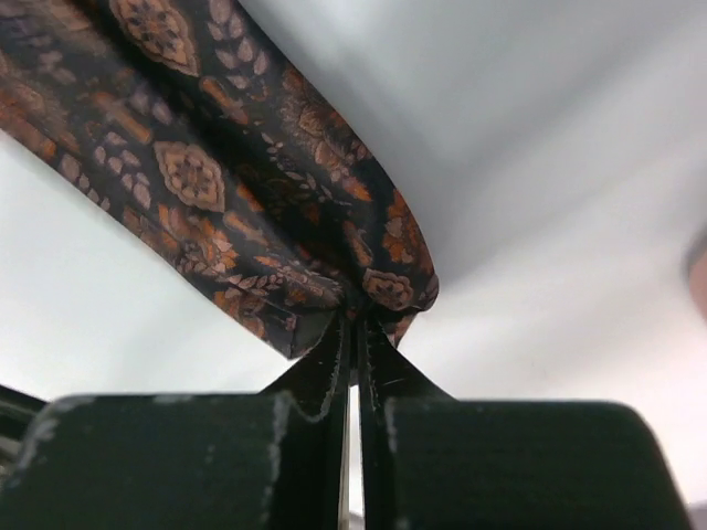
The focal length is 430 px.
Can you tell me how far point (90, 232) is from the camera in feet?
0.47

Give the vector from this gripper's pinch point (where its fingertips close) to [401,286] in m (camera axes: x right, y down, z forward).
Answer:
(0.016, -0.010, -0.012)

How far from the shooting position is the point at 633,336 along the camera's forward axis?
167 millimetres

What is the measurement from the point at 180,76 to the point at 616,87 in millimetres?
110

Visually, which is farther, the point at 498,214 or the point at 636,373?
the point at 636,373

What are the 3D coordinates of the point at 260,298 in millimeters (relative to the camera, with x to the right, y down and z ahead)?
(-34, 12, 149)

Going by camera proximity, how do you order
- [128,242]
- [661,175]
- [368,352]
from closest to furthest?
1. [368,352]
2. [661,175]
3. [128,242]

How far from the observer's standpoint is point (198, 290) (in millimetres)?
151

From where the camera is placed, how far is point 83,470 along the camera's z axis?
0.03 meters

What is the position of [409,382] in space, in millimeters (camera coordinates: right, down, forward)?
(10, 23, 82)

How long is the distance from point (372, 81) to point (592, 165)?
66 millimetres

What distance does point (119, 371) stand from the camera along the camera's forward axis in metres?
0.20

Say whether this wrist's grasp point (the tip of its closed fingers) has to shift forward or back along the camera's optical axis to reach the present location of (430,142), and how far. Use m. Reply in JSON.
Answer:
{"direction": "back", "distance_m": 0.032}

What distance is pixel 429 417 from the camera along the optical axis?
31 mm

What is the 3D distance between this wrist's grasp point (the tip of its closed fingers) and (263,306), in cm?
3.2

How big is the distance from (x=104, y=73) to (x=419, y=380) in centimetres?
10.5

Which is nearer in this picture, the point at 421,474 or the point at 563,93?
the point at 421,474

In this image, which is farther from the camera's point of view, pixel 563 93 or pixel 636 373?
pixel 636 373

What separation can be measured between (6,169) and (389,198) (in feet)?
0.38

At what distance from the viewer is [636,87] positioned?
10.5 cm

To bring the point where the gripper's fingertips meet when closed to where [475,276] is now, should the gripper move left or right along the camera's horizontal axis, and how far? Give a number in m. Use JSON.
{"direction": "right", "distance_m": 0.043}

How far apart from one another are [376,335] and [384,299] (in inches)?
1.11

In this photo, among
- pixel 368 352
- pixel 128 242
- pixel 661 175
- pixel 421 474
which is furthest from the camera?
pixel 128 242

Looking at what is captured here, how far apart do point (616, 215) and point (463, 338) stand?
0.07m

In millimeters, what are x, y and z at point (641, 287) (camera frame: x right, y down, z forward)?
(101, 8, 149)

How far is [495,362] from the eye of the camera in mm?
182

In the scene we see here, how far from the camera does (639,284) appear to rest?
0.15 meters
